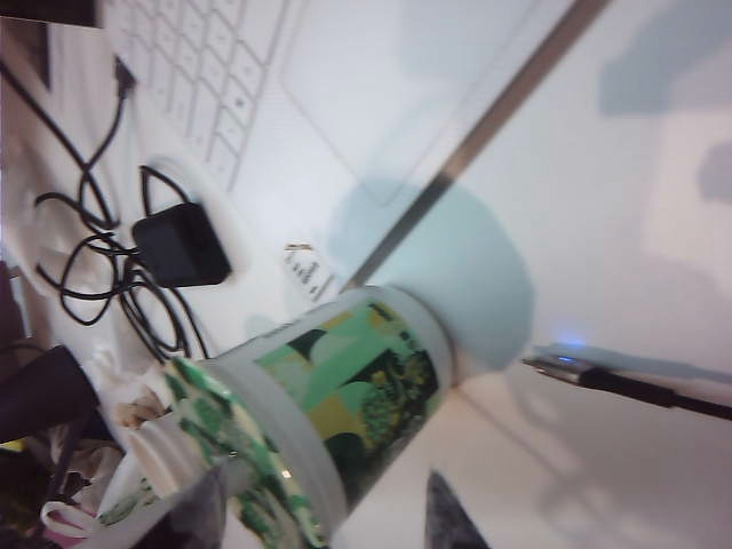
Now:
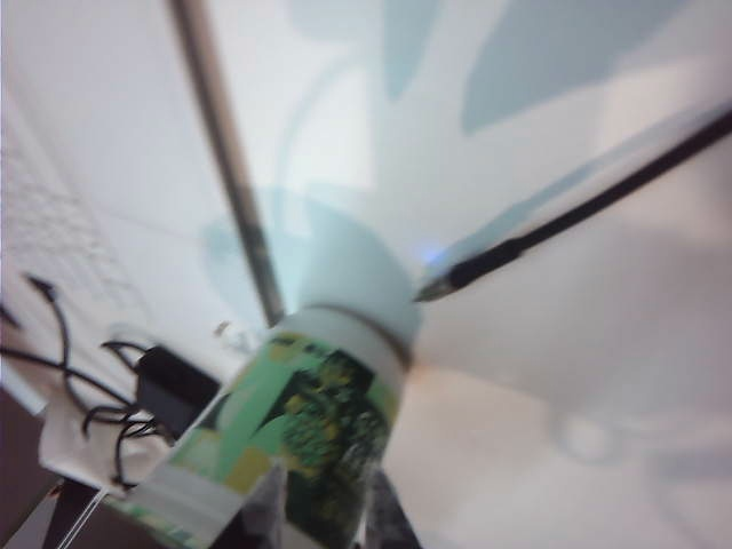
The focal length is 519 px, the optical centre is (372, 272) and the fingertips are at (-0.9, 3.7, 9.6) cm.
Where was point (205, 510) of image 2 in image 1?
[283, 429]
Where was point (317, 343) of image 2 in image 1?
[411, 334]
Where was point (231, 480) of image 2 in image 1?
[313, 416]
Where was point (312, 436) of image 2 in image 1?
[382, 414]
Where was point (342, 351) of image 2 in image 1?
[427, 354]
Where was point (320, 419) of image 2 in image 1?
[392, 403]
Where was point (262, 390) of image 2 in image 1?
[356, 348]
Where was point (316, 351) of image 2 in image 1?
[408, 341]
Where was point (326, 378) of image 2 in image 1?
[408, 370]
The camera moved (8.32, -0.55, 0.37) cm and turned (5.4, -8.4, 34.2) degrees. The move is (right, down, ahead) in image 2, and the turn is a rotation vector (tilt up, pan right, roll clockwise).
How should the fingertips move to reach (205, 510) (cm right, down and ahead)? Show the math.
Same point in image 1: (283, 429)
Lens distortion: small
With the camera's turn undone = (283, 429) rotated by (-5.4, 8.4, -34.2) degrees = (475, 483)
Shift in x = 475 - 205 = 270 px
Pixels from centre = 475 - 372 = 103 px
Depth = (focal length × move right - pixels from centre × move ahead) / shift = (519 × 8.32 - 103 × 0.37) / 270 = (4318.08 - 38.11) / 270 = 4279.97 / 270 = 15.9 cm
Right of the camera = (x - centre x) × depth / focal length = (205 - 372) × 15.9 / 519 = -5.1 cm
Down from the camera = (y - centre y) × depth / focal length = (510 - 272) × 15.9 / 519 = 7.3 cm
Offset = (right, down, depth) - fingertips = (-5.1, 7.3, 15.9) - (-0.9, 3.7, 9.6) = (-4.2, 3.6, 6.3) cm
Would closing now pinch that exact spot? no
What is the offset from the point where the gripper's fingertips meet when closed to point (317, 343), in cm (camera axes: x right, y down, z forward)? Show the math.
Same point in image 1: (411, 334)
Lens distortion: small
With the camera's turn undone = (411, 334) rotated by (-5.4, 8.4, -34.2) degrees = (530, 327)
Shift in x = 530 - 317 = 213 px
Pixels from centre = 530 - 372 = 158 px
Depth = (focal length × move right - pixels from centre × move ahead) / shift = (519 × 8.32 - 158 × 0.37) / 213 = (4318.08 - 58.46) / 213 = 4259.62 / 213 = 20.0 cm
Right of the camera = (x - centre x) × depth / focal length = (317 - 372) × 20.0 / 519 = -2.1 cm
Down from the camera = (y - centre y) × depth / focal length = (343 - 272) × 20.0 / 519 = 2.7 cm
Offset = (right, down, depth) - fingertips = (-2.1, 2.7, 20.0) - (-0.9, 3.7, 9.6) = (-1.2, -1.0, 10.4) cm
Would closing now pinch that exact spot? no
